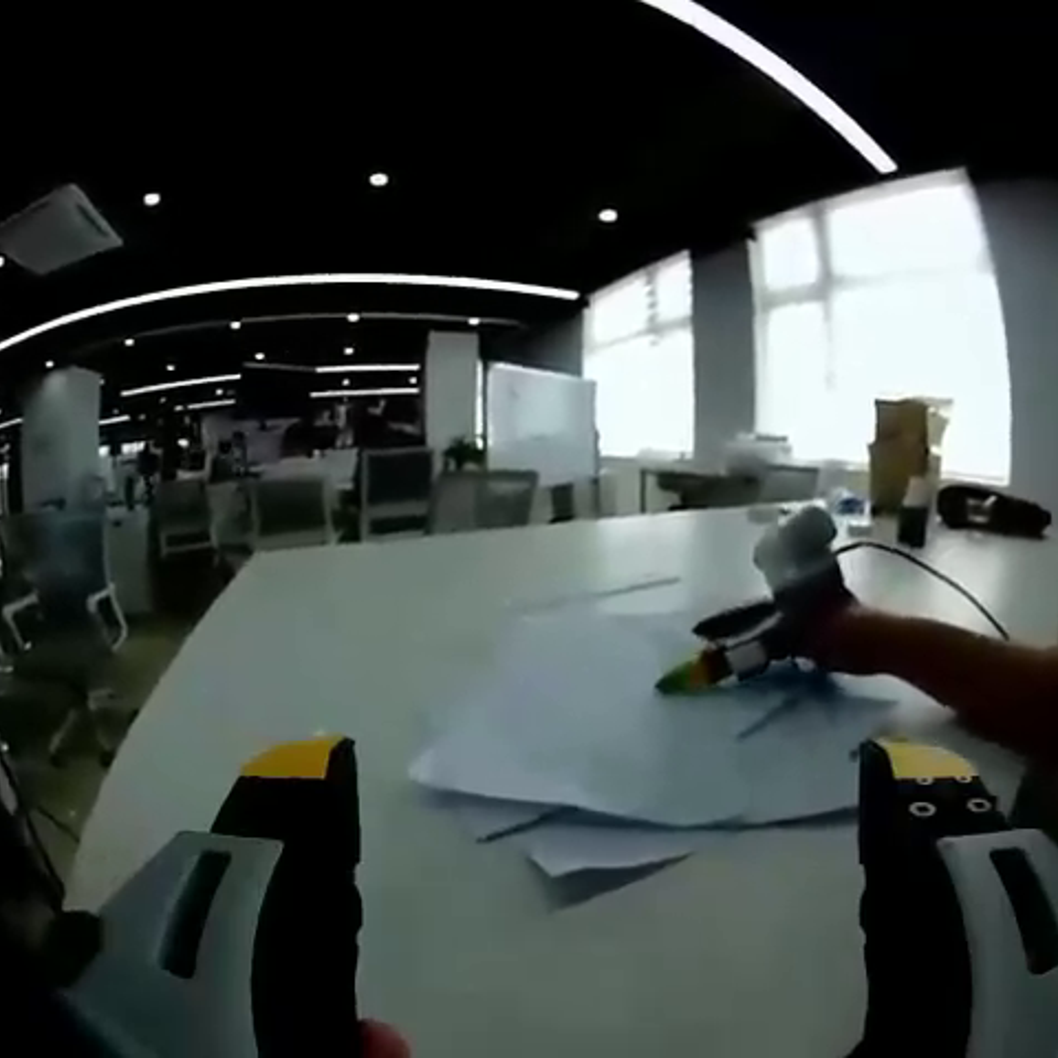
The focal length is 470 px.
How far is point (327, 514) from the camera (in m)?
2.088
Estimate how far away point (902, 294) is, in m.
1.964
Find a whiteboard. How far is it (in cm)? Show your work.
Location: (541, 413)
Opposite edges: (541, 371), (541, 483)
Size in pixels = 483 - 371 = 112 px
Physical size: about 57.6 cm
Depth = focal length * physical size / size in pixels = 470 * 57.6 / 112 = 241.7 cm
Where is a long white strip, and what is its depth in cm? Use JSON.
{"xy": [320, 276], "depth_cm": 297.6}
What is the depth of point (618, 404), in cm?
448.3
